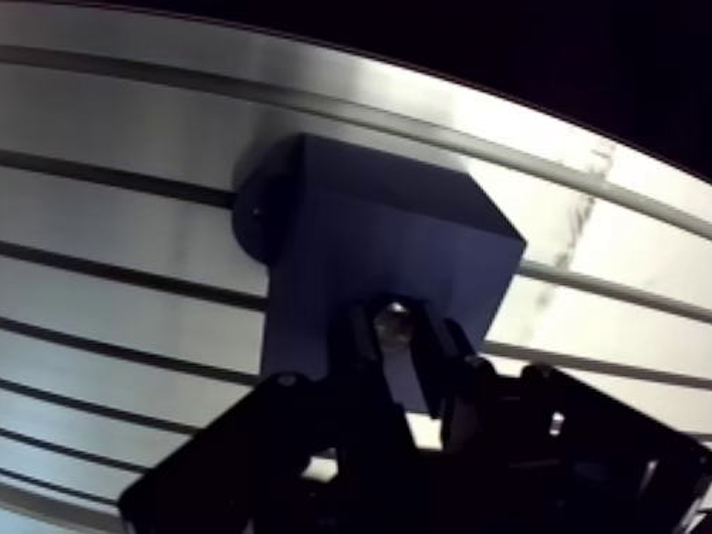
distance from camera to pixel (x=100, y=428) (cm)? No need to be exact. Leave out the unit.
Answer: 30
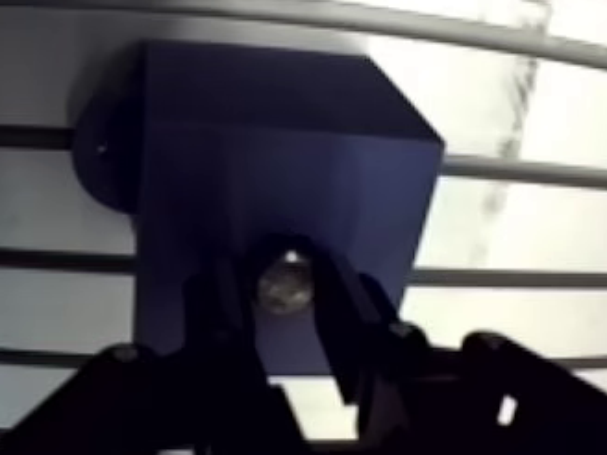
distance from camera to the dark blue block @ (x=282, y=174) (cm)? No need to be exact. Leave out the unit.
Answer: 17
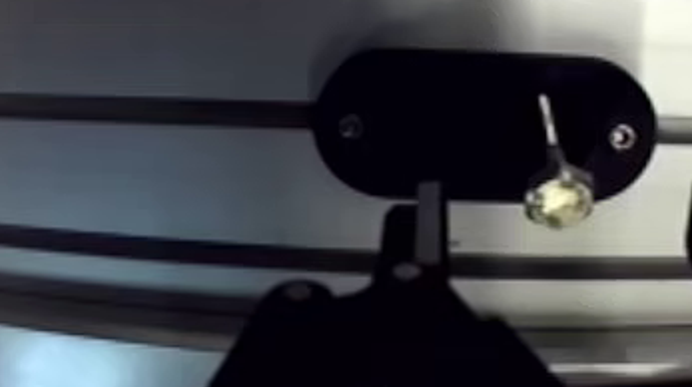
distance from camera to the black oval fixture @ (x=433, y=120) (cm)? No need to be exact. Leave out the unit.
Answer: 22
